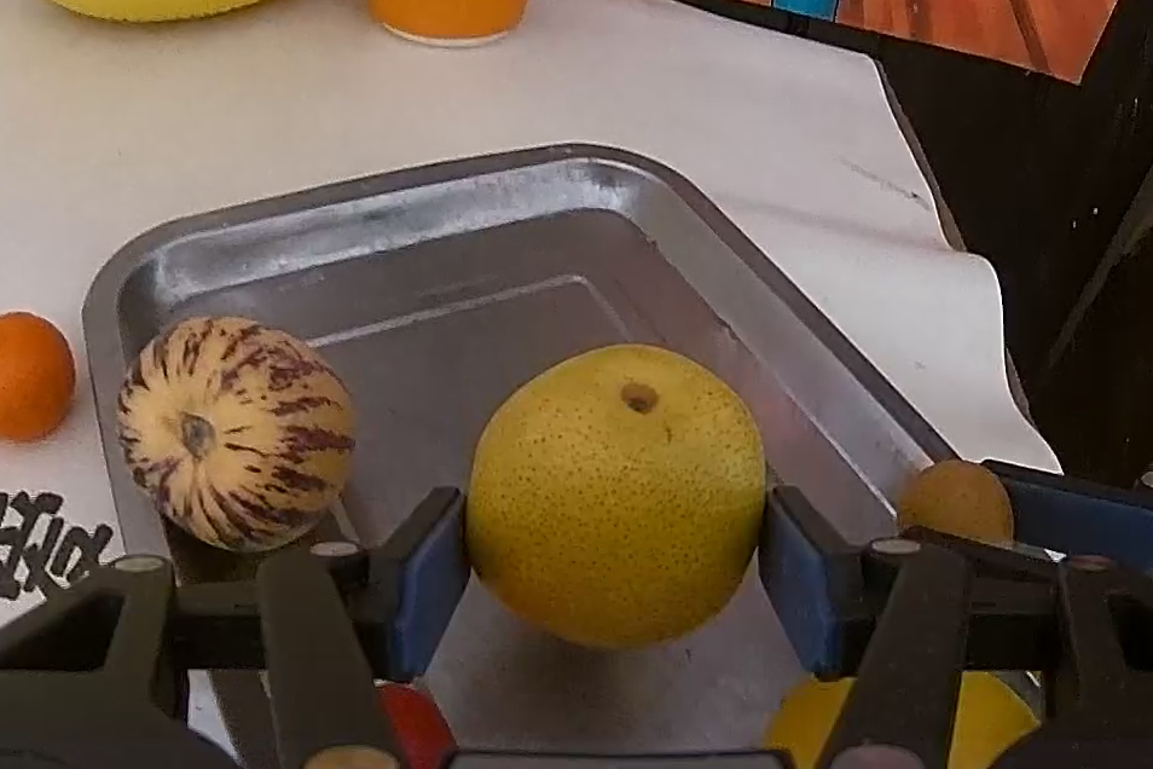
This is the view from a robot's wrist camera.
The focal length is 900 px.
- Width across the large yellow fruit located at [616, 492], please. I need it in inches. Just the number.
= 1.8
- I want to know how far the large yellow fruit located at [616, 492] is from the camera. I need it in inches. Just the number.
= 5.0
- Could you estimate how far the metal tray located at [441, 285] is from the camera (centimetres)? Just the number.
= 25.9
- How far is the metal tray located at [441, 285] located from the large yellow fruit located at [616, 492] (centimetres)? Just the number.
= 14.6
